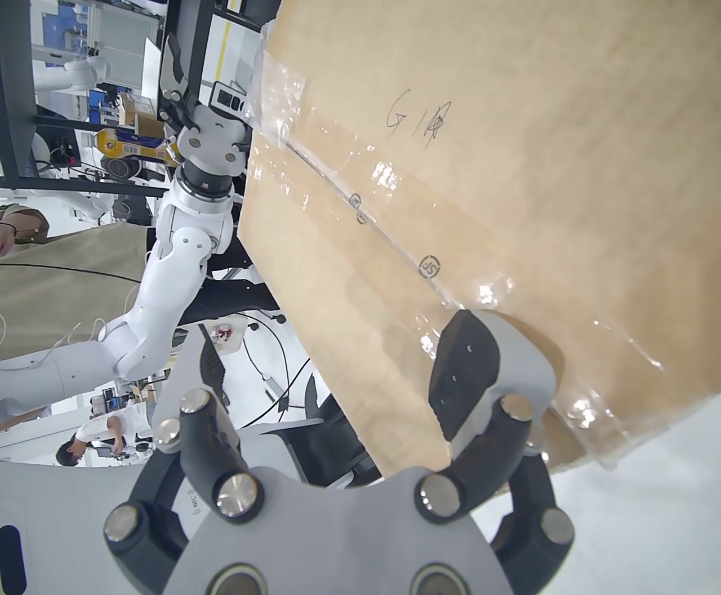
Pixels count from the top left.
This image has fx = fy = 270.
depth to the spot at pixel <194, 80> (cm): 51.4
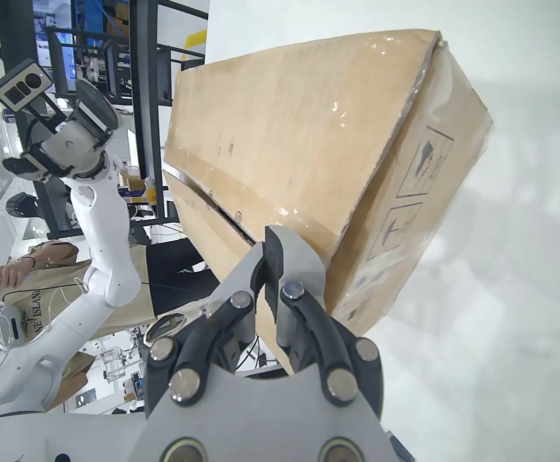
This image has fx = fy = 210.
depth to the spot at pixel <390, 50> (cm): 7.7
